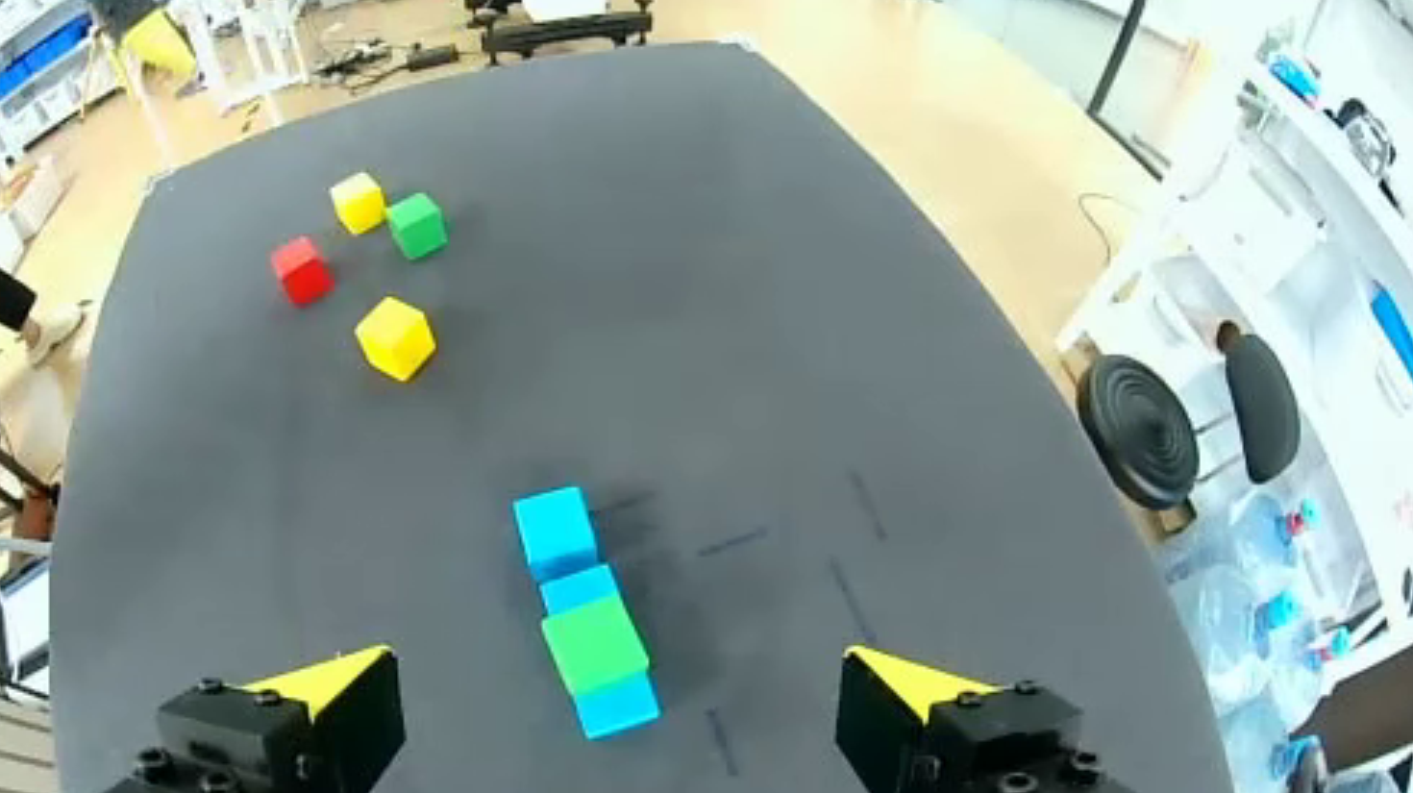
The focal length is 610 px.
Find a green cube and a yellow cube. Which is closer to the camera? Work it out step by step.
Green cube: pixel (595, 644), depth ≈ 20.4 cm
Yellow cube: pixel (396, 335), depth ≈ 30.9 cm
Depths: 20.4 < 30.9
Closer to the camera: green cube
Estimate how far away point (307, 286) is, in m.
0.352
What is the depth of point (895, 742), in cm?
8.0
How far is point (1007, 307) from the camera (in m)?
1.444
